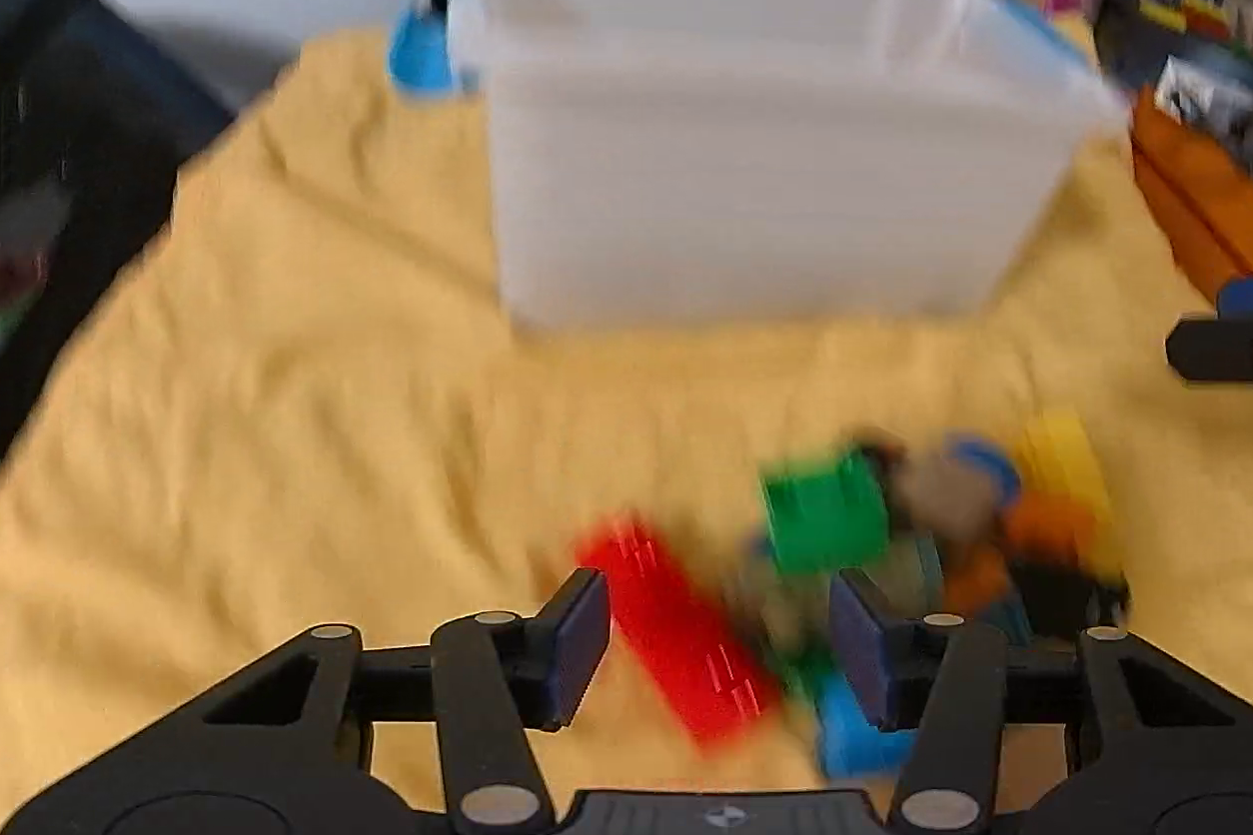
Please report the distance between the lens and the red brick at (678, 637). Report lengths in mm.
190
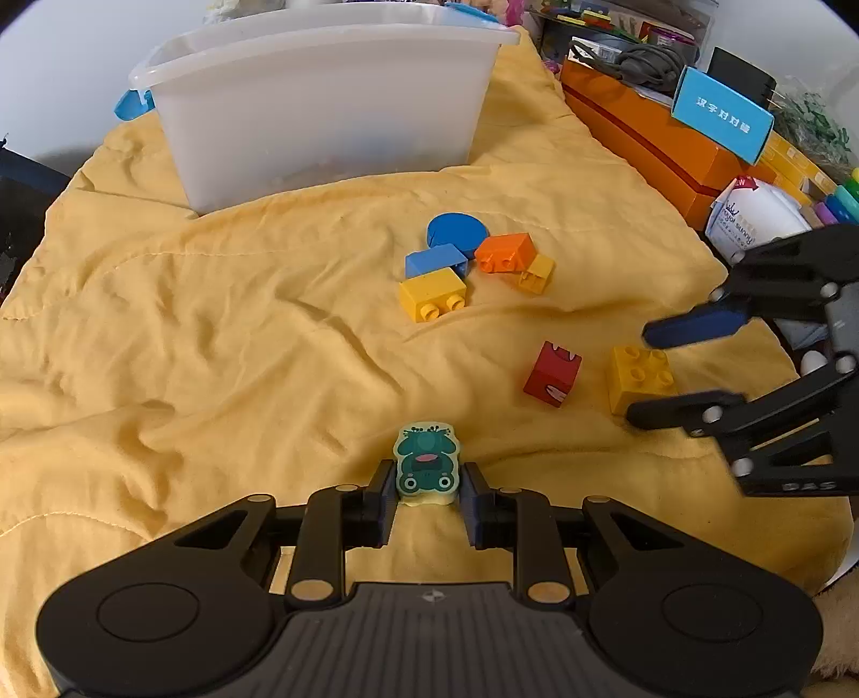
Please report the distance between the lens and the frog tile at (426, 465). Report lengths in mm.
138
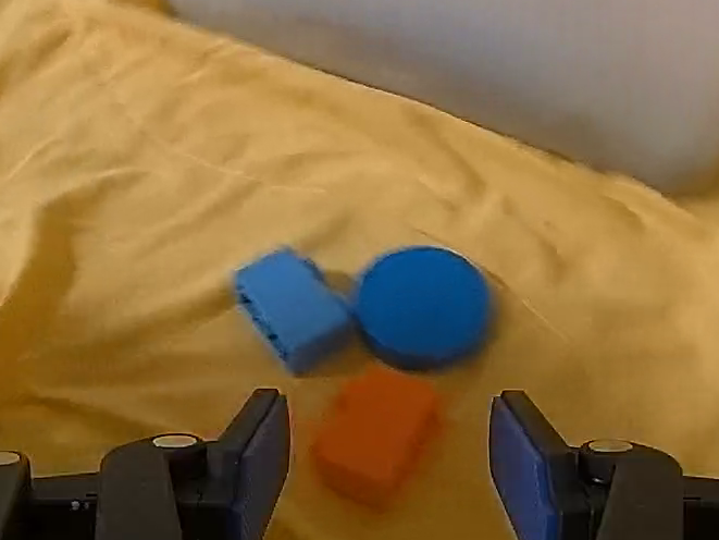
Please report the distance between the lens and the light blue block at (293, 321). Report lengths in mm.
209
